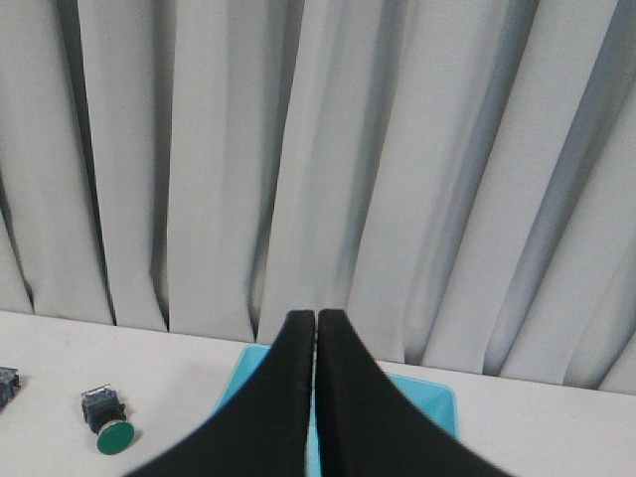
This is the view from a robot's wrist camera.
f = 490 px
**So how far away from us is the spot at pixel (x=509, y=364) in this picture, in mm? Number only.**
699

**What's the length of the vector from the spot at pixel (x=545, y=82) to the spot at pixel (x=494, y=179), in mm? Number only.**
112

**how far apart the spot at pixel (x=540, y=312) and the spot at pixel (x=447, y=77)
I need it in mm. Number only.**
339

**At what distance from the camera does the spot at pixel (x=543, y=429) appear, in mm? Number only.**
630

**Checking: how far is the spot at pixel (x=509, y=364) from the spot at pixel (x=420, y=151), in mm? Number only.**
361

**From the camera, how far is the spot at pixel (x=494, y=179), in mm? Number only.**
551

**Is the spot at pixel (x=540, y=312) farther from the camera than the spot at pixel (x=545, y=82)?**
yes

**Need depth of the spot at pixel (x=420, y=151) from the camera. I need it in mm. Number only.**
530

